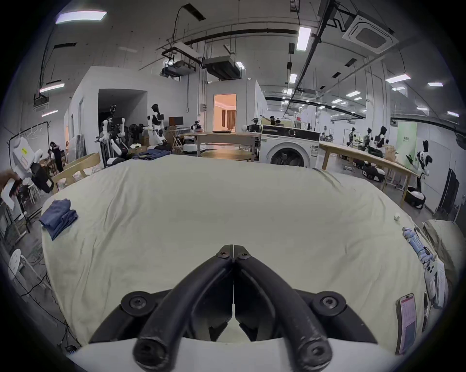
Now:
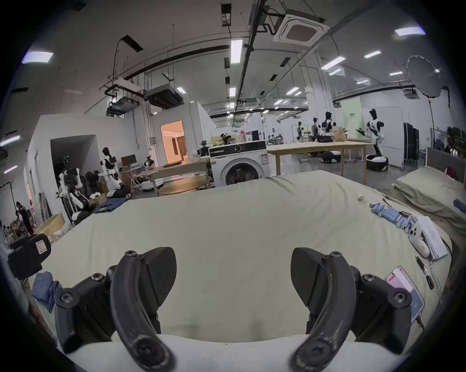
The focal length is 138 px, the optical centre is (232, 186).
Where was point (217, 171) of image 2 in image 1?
[265, 149]
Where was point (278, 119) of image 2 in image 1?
[333, 119]
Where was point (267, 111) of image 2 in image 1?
[323, 107]
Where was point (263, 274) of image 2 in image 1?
[300, 253]
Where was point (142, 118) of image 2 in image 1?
[196, 84]
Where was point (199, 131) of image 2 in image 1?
[252, 108]
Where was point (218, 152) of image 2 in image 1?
[271, 131]
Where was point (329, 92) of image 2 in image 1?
[388, 107]
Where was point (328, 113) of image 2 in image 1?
[383, 128]
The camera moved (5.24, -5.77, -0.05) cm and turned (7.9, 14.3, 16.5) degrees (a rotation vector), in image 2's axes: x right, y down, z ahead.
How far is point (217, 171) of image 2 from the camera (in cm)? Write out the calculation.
Match in image 1: (265, 149)
Lens distortion: small
Without the rotation = (265, 149) rotated by (-7.9, -14.3, -16.5) degrees = (221, 167)
Parallax in x = 221 − 217 = 4 px, too small to triangulate
Estimated depth ≈ 137.3 cm
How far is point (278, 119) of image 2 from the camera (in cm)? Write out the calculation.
Match in image 1: (333, 119)
Lens distortion: too large to triangulate
Estimated depth ≈ 731.6 cm
